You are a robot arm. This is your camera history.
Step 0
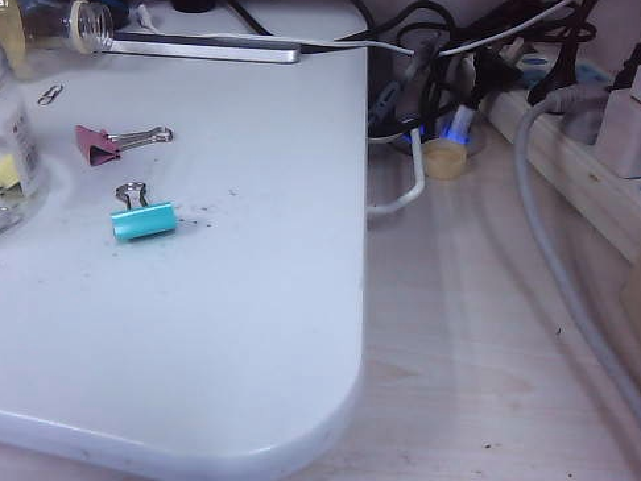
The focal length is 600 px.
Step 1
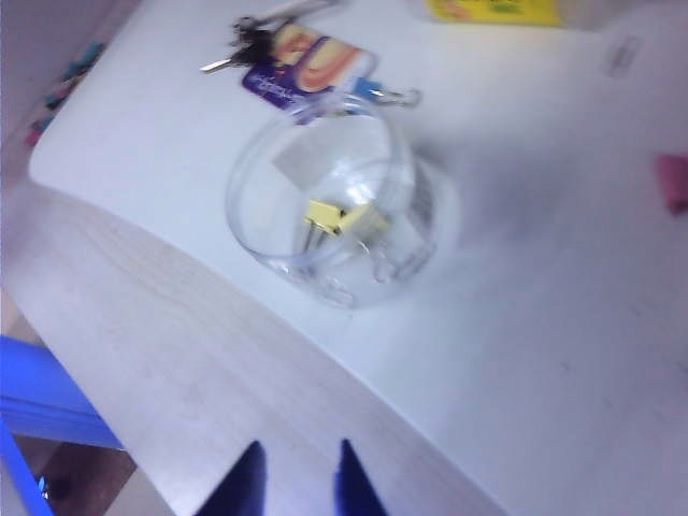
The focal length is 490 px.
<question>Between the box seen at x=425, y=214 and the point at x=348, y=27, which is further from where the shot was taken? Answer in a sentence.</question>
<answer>In terms of distance to the camera, between the point at x=348, y=27 and the box seen at x=425, y=214 the larger belongs to the point at x=348, y=27.</answer>
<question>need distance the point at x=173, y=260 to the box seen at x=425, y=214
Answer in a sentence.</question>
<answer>The box seen at x=425, y=214 lies at a distance from the point at x=173, y=260 of about 27.1cm.</answer>
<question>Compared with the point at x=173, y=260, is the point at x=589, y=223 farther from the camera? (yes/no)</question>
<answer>no</answer>
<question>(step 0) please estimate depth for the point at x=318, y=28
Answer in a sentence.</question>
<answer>The distance from the camera to the point at x=318, y=28 is 48.5cm.</answer>
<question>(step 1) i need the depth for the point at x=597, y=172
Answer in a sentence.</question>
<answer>The point at x=597, y=172 sits 24.5cm from the camera.</answer>
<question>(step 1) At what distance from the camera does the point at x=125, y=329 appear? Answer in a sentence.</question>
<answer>The image puts the point at x=125, y=329 at a depth of 44.2cm.</answer>
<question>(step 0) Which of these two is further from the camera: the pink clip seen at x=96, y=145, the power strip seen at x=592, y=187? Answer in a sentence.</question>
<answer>Seen from the camera, of the pink clip seen at x=96, y=145 and the power strip seen at x=592, y=187 the further one is the power strip.</answer>
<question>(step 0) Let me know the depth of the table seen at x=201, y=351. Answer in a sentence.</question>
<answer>From where the picture was taken, the table seen at x=201, y=351 is about 21.0cm away.</answer>
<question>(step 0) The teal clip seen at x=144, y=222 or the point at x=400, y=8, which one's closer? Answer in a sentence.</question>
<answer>The point at x=400, y=8 and the teal clip seen at x=144, y=222 differ in depth, and the closer of them is the teal clip seen at x=144, y=222.</answer>
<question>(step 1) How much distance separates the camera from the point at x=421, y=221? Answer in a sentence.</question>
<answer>The point at x=421, y=221 lies at roughly 28.0cm from the camera.</answer>
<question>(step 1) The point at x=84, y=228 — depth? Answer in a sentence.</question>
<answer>The point at x=84, y=228 lies at roughly 54.0cm from the camera.</answer>
